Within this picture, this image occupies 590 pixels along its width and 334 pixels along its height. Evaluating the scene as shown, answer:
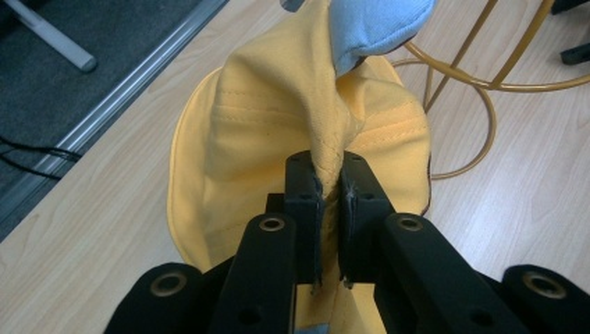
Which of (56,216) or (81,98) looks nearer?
(56,216)

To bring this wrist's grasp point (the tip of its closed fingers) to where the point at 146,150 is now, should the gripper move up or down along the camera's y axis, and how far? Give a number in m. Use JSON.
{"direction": "up", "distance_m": 0.028}

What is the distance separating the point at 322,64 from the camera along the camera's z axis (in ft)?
0.33

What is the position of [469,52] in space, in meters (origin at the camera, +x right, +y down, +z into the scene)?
(0.224, -0.148, 0.385)

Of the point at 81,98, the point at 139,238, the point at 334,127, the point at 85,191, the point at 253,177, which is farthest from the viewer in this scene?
the point at 81,98

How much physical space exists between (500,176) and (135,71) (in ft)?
4.08

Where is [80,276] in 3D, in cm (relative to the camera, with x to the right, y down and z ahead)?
(-23.8, 12.1, 33.2)

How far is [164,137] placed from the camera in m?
0.38

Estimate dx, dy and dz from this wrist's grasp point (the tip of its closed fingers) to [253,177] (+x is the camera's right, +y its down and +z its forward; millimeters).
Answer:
(-31, -2, 43)

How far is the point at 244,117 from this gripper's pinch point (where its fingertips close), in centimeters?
5.5

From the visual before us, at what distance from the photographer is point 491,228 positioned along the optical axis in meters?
0.31

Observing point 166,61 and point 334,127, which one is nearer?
point 334,127

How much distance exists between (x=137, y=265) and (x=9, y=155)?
115.2cm

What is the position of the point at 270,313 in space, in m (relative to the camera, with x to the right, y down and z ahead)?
(-0.004, 0.024, 0.049)

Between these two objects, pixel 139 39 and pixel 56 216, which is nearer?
pixel 56 216

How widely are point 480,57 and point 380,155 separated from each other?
0.34 metres

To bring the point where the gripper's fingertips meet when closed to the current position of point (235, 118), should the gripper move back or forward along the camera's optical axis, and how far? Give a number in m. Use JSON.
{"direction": "forward", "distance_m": 0.031}

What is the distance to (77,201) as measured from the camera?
361 millimetres

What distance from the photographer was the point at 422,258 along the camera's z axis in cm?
6.0

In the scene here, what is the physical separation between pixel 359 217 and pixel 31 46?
1691 mm

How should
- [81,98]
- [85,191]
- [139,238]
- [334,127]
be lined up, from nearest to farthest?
[334,127] → [139,238] → [85,191] → [81,98]

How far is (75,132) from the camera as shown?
1.10m

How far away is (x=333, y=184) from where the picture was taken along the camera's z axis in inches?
3.75

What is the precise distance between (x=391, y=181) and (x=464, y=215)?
0.23m

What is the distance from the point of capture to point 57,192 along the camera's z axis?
36.7 cm

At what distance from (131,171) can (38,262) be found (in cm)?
14.0

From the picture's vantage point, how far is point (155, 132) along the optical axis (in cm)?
38.3
